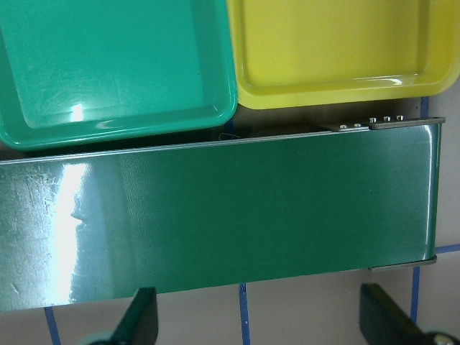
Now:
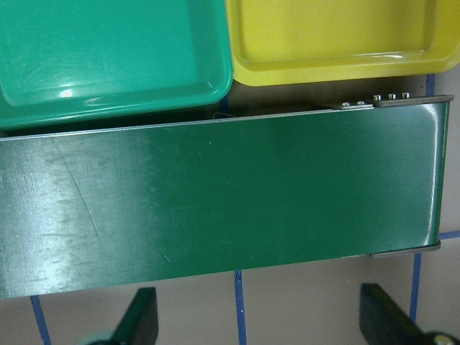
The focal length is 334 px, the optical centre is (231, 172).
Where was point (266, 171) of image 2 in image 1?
[269, 189]
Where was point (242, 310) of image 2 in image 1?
[246, 322]
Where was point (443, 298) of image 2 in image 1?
[443, 311]
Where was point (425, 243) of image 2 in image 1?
[423, 257]
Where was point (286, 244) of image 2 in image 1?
[288, 258]
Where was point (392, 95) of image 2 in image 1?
[387, 118]
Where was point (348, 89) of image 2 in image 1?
[346, 112]
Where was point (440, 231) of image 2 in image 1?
[436, 246]
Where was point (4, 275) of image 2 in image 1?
[22, 287]
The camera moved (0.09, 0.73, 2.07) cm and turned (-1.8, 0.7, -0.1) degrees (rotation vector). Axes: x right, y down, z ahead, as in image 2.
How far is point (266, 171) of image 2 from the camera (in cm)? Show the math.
Match in image 1: (269, 189)
Lens distortion: small
With the camera's turn undone = (269, 189) rotated by (1.8, -0.7, 0.1) degrees = (265, 179)
Parallax in y = 179 - 171 = 8 px, too small to triangulate
Depth ≈ 31.2 cm
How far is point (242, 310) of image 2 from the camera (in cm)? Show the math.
Match in image 1: (246, 322)
Lens distortion: small
With the camera's turn undone = (246, 322) rotated by (1.8, -0.7, 0.1) degrees = (241, 310)
Parallax in x = 241 - 242 = -1 px, too small to triangulate
Depth ≈ 42.9 cm
